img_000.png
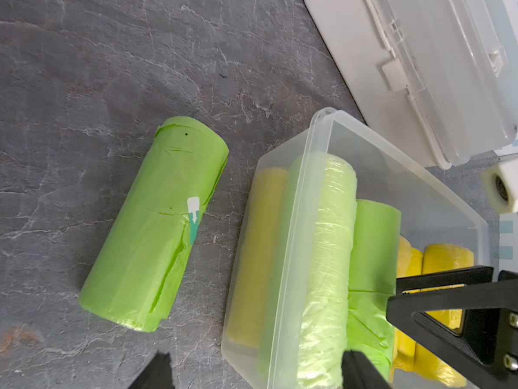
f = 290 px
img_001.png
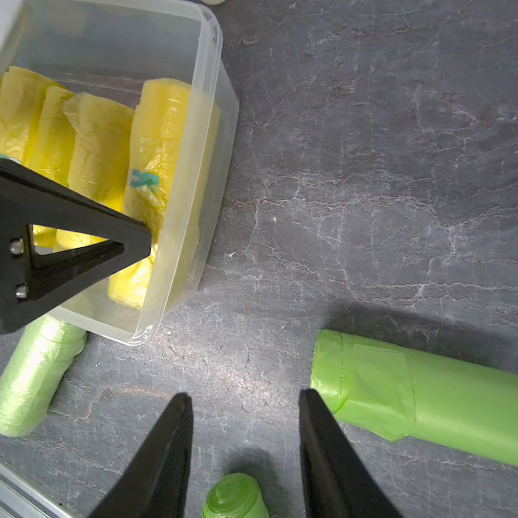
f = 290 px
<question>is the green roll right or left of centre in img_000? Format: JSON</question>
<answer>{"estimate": "left"}</answer>
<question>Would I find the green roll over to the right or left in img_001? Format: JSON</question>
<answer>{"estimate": "right"}</answer>
